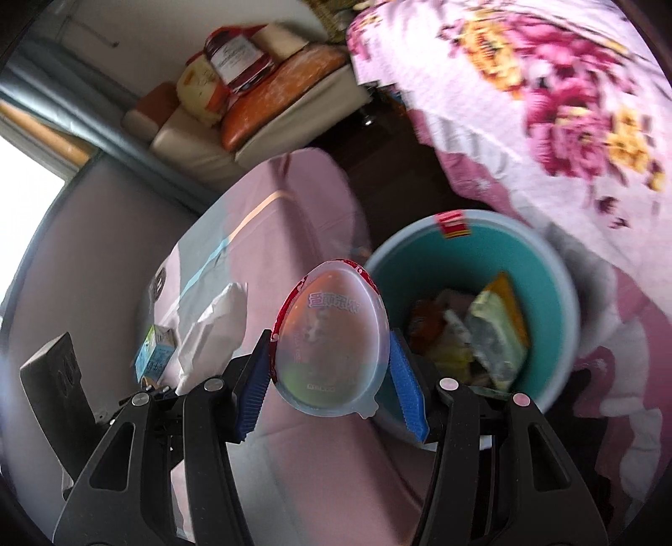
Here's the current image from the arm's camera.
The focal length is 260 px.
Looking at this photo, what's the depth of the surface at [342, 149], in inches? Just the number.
44.9
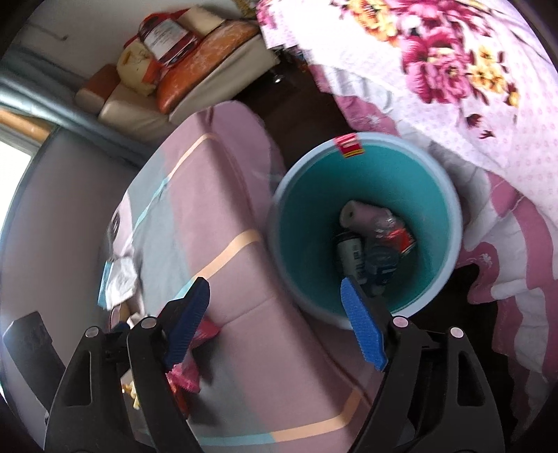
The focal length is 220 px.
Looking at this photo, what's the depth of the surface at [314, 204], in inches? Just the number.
13.1
